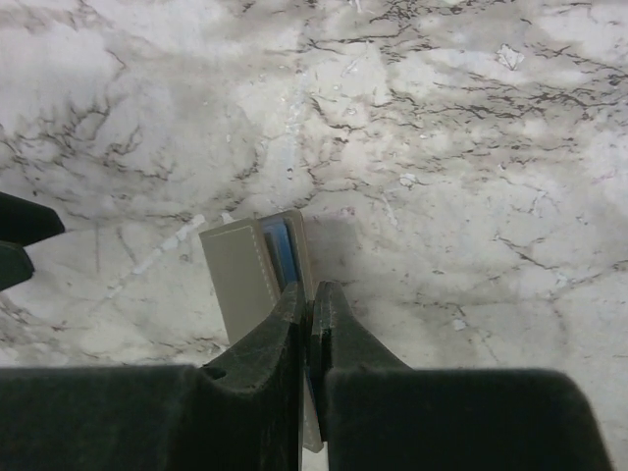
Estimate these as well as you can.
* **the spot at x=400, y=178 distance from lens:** 0.203 metres
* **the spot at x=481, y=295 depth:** 0.197 metres
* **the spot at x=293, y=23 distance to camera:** 0.212 metres
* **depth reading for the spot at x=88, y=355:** 0.289 metres
